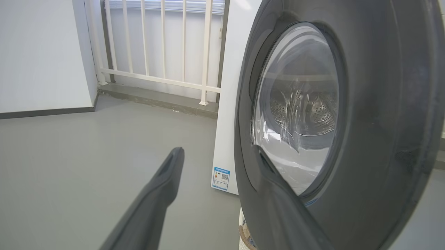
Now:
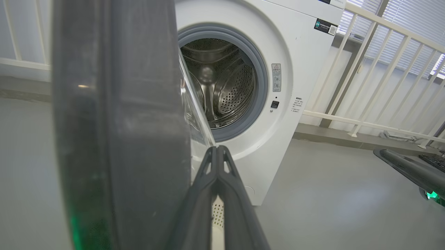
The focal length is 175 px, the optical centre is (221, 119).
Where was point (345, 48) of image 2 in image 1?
out of view
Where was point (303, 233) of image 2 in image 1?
out of view
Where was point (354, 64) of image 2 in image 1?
out of view
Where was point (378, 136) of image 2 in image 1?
out of view
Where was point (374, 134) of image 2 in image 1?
out of view
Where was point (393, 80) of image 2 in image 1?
out of view
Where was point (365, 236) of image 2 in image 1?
out of view
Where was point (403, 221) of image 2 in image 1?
out of view
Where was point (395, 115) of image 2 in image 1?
out of view
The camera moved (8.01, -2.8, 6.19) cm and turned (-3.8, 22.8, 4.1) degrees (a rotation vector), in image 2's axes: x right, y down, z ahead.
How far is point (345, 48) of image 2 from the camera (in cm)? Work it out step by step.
Same point in image 1: out of view, so can't triangulate
Depth ≈ 117.3 cm
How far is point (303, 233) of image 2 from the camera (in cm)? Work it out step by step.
Same point in image 1: out of view, so can't triangulate
Depth ≈ 64.1 cm
